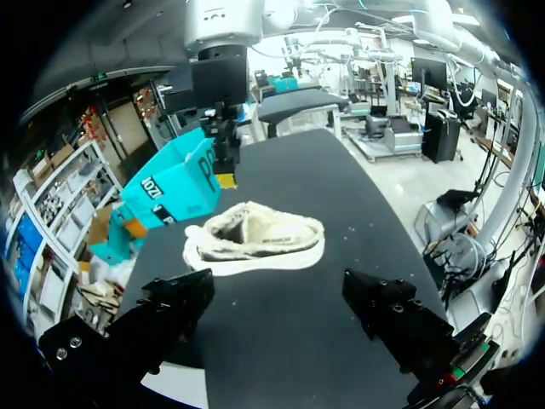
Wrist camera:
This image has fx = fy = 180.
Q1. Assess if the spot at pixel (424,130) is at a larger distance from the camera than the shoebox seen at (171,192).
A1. Yes.

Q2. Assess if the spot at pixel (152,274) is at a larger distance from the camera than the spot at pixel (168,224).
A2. No.

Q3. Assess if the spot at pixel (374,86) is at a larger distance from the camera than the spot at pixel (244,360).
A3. Yes.

